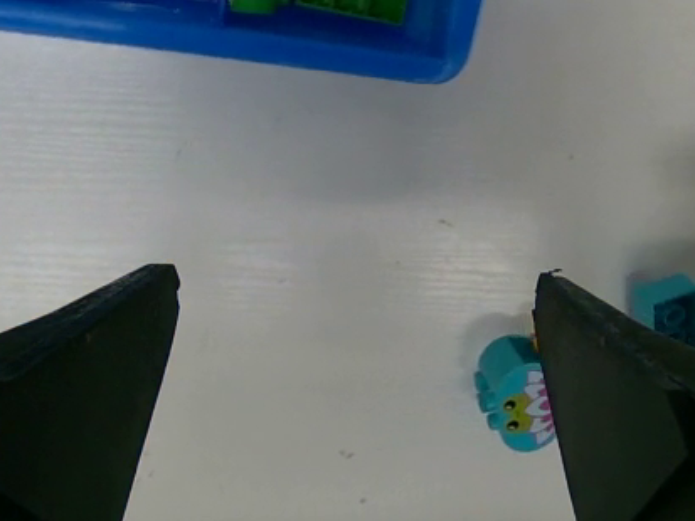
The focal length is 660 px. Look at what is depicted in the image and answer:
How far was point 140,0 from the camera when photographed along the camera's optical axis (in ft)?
0.907

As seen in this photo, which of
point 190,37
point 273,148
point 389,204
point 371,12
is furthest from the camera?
point 389,204

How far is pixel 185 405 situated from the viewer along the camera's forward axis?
1.262ft

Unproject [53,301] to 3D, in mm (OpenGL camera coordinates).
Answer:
(-151, -21, -347)

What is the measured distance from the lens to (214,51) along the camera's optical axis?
0.226 m

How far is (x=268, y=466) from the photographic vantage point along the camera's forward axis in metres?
0.411

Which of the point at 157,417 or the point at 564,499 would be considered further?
the point at 564,499

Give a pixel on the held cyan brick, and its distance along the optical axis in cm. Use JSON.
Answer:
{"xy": [667, 306], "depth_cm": 36.3}

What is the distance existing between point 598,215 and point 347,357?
6.51 inches

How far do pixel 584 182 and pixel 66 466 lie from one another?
0.320m

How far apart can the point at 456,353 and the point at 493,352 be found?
0.072 feet

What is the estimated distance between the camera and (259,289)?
36.0 centimetres

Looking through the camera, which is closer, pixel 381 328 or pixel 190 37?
pixel 190 37

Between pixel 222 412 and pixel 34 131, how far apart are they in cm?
18.4

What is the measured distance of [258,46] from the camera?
226mm

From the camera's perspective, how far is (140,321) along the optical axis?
13.2 centimetres

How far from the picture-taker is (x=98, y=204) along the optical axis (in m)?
0.328

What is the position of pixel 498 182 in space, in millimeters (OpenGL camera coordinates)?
(82, 43, -354)
